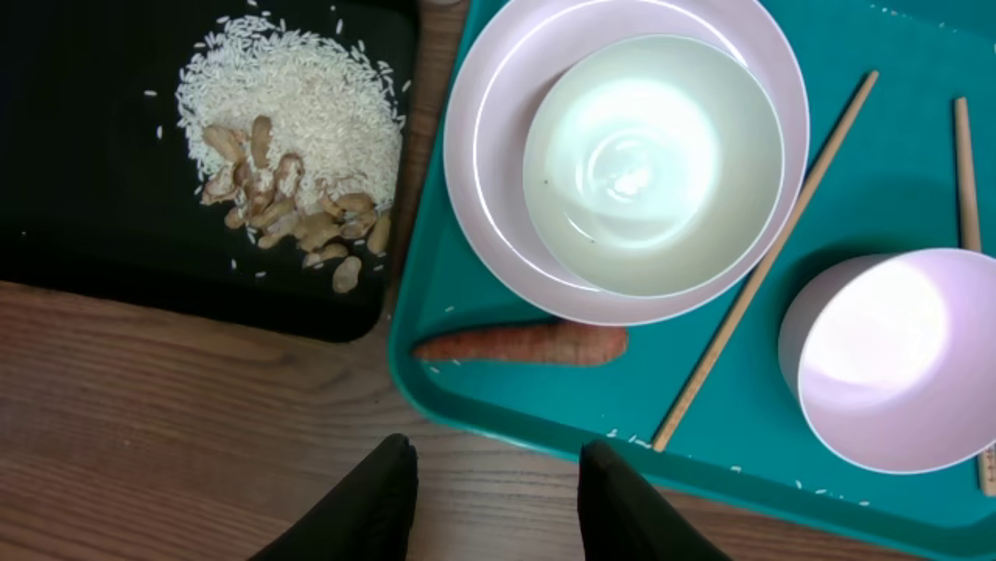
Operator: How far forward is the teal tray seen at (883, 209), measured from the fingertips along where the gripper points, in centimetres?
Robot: 20.0cm or so.
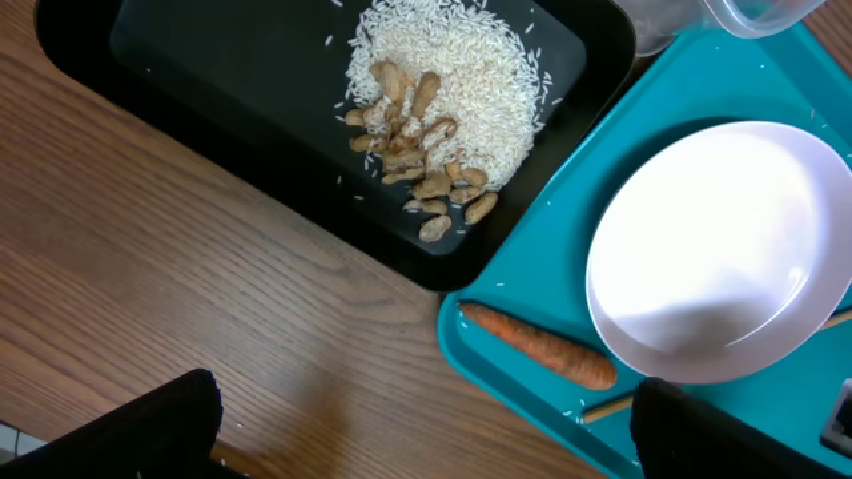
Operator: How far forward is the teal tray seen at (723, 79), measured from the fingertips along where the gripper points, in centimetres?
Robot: 22.0cm or so.
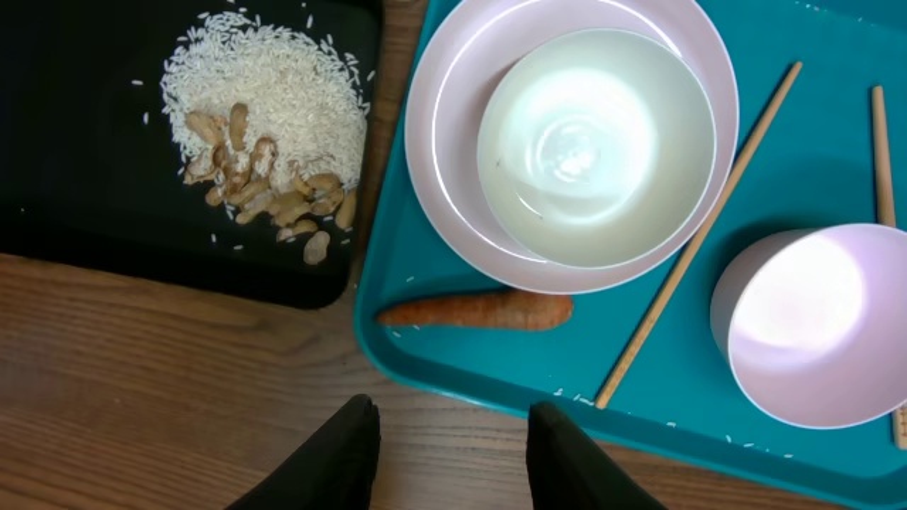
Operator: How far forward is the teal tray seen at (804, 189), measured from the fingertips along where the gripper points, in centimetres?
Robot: 20.0cm or so.
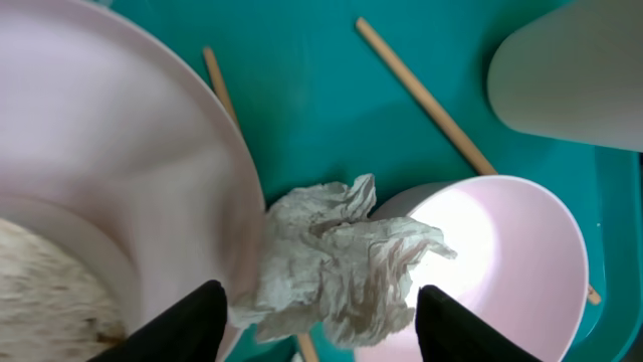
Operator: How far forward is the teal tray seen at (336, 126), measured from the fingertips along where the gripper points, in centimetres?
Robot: 8.9cm or so.
